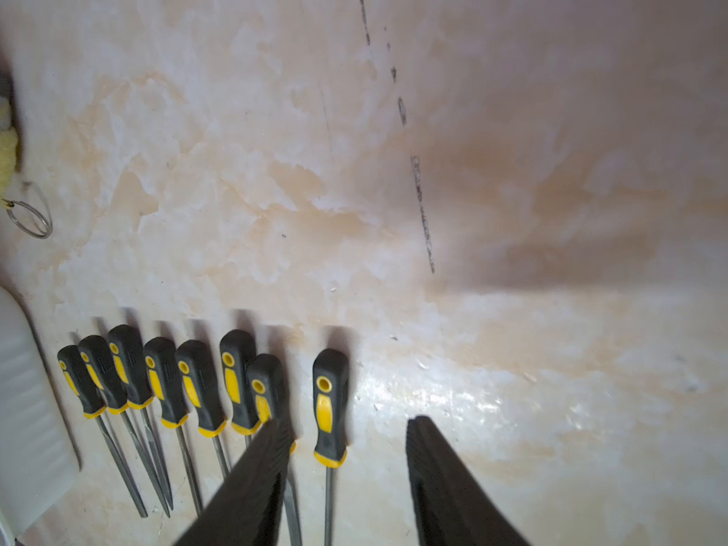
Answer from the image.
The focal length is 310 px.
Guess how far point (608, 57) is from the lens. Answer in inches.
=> 3.6 in
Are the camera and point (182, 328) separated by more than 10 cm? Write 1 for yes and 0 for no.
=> 1
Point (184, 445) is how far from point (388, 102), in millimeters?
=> 250 mm
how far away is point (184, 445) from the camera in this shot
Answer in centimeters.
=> 21.8 cm
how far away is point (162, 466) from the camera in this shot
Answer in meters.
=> 0.248 m
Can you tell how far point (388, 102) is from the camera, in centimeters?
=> 11.3 cm
